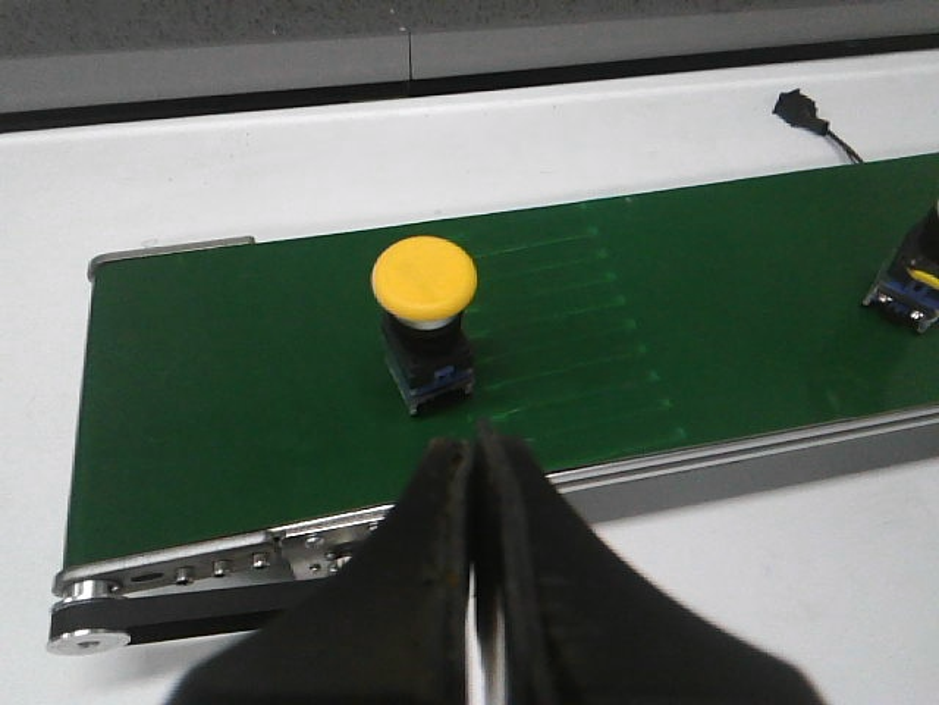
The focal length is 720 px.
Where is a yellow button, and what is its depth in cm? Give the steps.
Position in the image: (423, 281)
Edge pixels: (390, 314), (459, 245)
Size in the image = √((459 - 390)² + (314 - 245)²) = 98 px
Real size ≈ 3.6 cm
Distance = focal length · real size / size in the image = 720 · 3.6 / 98 = 26.4 cm
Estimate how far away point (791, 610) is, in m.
0.336
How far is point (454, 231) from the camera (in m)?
0.371
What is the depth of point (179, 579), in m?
0.276
